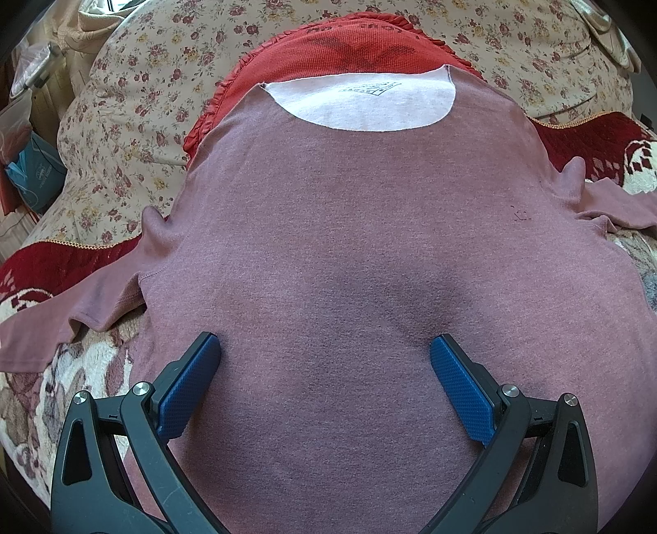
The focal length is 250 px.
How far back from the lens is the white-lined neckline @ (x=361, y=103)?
16.9 cm
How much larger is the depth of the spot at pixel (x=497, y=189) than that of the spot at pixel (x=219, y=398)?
5.5 cm
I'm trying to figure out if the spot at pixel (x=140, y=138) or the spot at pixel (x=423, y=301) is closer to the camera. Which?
The spot at pixel (x=423, y=301)
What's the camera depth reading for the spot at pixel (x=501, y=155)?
15.7 cm
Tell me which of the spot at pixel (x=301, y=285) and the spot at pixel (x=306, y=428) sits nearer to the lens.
The spot at pixel (x=306, y=428)
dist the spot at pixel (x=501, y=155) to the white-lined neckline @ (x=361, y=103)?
12.3 cm
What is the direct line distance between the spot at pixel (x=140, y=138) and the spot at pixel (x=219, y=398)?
47.4 cm
